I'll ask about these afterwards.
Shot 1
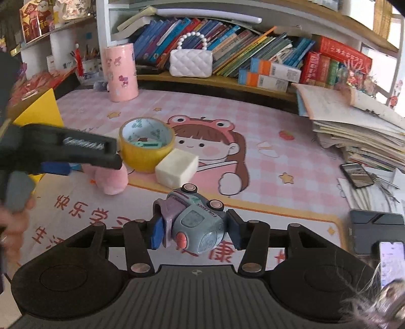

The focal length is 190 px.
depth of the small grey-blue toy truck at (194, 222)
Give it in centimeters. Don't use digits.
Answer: Twelve centimetres.
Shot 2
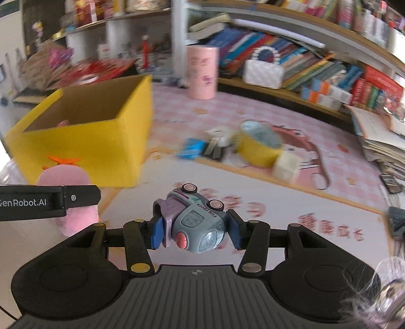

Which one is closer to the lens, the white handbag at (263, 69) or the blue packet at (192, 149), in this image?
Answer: The blue packet.
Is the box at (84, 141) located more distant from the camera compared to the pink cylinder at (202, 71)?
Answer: No.
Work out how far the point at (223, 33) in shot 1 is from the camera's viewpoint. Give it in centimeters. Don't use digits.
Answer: Forty-six centimetres.
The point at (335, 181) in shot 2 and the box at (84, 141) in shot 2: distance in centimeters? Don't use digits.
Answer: Forty-four centimetres.
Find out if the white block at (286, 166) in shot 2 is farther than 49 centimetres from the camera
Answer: No.
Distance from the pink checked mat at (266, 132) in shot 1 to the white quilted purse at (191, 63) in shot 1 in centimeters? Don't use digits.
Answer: Thirty centimetres.
